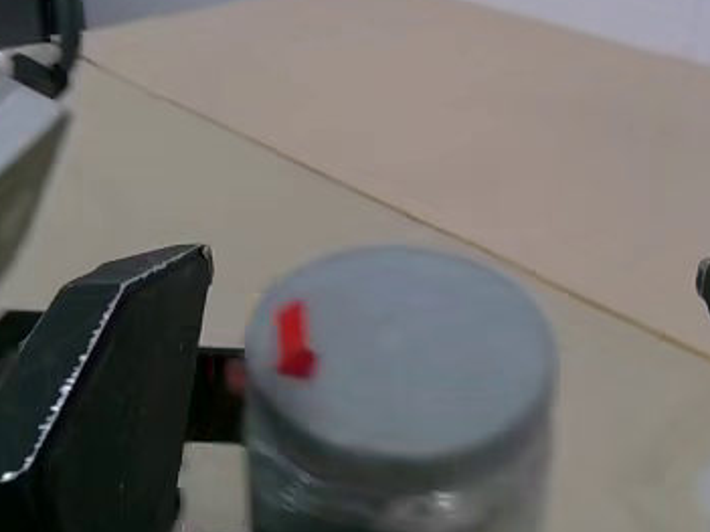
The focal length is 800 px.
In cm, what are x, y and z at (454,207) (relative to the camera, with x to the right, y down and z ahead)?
(5.7, -3.4, 45.1)

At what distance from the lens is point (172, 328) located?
9.1 cm

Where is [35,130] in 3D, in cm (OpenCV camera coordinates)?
(-5.4, -2.3, 13.7)

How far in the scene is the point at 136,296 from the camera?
0.259 ft

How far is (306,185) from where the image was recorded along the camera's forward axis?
1.539ft

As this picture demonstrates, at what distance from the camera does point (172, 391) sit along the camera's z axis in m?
0.09

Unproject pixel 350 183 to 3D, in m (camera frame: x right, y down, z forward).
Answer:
(-0.002, -0.050, 0.473)

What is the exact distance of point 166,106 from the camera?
565 millimetres

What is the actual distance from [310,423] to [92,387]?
71mm

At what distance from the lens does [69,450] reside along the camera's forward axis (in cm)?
6.4

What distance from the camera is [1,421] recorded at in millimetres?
63

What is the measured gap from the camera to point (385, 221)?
436 millimetres

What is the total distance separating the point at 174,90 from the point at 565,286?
345 millimetres

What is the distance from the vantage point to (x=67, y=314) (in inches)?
2.91
